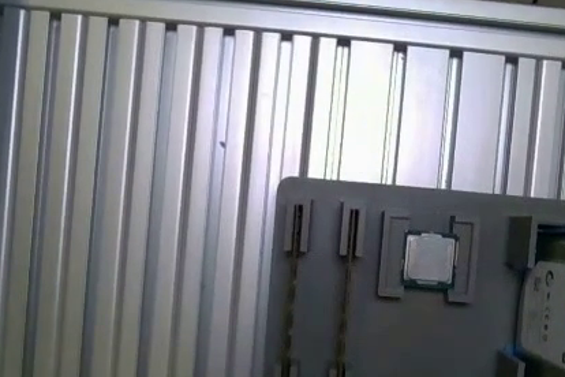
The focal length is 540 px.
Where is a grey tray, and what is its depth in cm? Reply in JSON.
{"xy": [433, 362], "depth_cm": 36.8}
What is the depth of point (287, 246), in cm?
34.3
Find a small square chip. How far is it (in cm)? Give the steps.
Pixel: (429, 260)
Opposite edges: (427, 287), (431, 233)
Size in the image = √((431 - 427)² + (287 - 233)²) = 54 px
Actual size ≈ 3.6 cm
Depth = focal length · actual size / size in the image = 540 · 3.6 / 54 = 36.0 cm
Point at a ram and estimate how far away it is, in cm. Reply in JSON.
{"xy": [344, 312], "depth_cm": 36.4}
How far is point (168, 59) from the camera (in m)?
0.37
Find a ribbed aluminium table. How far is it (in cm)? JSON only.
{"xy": [134, 253], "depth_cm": 37.1}
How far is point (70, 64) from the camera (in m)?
0.37
